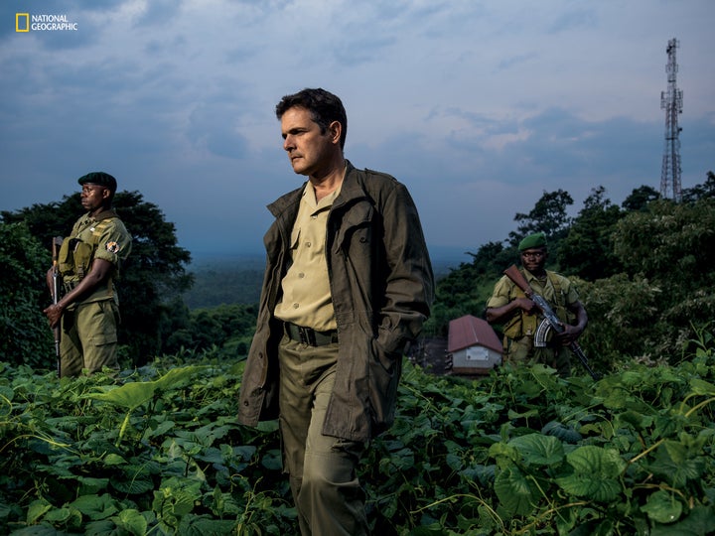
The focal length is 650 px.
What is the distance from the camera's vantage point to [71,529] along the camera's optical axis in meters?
2.47

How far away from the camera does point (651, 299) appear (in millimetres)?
18422

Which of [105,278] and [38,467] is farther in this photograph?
[105,278]

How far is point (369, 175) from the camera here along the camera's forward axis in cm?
289

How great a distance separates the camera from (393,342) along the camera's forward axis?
8.50ft

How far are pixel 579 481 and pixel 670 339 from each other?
1713 cm

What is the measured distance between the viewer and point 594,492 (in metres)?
1.75

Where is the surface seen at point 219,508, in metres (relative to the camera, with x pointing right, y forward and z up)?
(-0.58, 2.72, -1.02)

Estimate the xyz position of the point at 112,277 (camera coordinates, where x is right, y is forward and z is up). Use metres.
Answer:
(-2.33, 6.13, -0.09)

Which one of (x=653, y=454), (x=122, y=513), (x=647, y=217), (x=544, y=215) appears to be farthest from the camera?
(x=544, y=215)

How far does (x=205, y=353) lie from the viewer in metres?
5.98

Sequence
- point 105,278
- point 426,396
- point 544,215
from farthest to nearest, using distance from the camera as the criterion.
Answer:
point 544,215, point 105,278, point 426,396

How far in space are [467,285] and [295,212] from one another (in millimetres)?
38692

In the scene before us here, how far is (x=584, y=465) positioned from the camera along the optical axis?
1819 millimetres

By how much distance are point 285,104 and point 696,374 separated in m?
2.75

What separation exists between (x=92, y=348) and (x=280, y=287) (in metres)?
3.59

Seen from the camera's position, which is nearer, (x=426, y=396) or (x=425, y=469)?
(x=425, y=469)

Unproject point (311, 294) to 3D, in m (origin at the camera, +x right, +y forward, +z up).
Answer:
(-0.20, 2.84, -0.12)

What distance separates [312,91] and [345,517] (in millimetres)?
1809

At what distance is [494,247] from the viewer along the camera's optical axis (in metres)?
43.2

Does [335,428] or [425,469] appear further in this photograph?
[425,469]

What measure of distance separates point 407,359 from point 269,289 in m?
2.05

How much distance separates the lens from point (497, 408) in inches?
158
